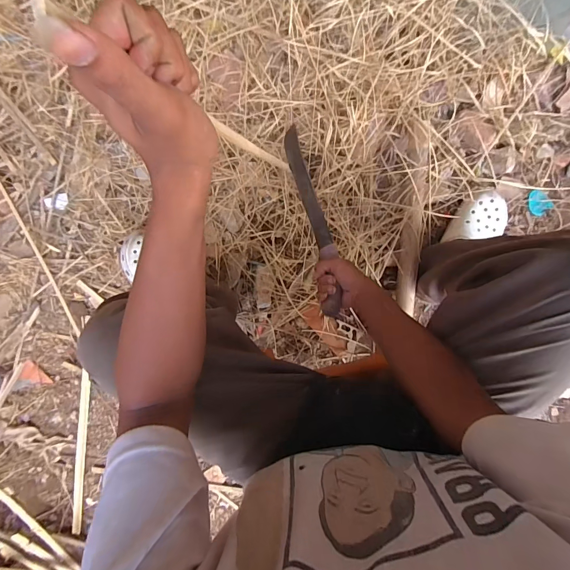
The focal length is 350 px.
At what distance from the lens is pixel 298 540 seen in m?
0.287

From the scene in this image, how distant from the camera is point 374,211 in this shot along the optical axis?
0.784m

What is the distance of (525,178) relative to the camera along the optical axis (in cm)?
78.7

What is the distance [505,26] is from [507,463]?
0.786 meters

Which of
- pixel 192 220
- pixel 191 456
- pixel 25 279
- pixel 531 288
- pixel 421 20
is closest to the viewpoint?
pixel 192 220

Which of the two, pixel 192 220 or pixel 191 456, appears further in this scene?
pixel 191 456

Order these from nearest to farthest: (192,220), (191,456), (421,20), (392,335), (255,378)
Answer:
(192,220)
(191,456)
(255,378)
(392,335)
(421,20)

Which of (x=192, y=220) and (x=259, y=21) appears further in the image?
(x=259, y=21)

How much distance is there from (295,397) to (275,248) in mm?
421

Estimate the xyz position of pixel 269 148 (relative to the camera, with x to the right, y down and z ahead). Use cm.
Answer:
(-3.3, -29.6, 76.0)

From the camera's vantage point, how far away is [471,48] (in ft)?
2.314

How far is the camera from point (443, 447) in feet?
1.382

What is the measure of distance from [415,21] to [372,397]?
71.4cm

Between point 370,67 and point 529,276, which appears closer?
point 529,276

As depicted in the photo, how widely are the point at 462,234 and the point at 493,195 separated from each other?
0.101 metres

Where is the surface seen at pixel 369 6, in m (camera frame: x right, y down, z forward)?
(0.165, -0.541, 0.679)

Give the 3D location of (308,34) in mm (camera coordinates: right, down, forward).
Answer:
(48, -509, 709)

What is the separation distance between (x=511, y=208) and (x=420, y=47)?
39.8cm

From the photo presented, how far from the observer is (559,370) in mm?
391

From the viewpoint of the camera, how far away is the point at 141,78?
0.161 m

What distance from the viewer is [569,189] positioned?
78.6cm

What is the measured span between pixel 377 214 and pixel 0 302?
35.32 inches

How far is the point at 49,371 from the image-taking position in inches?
34.65
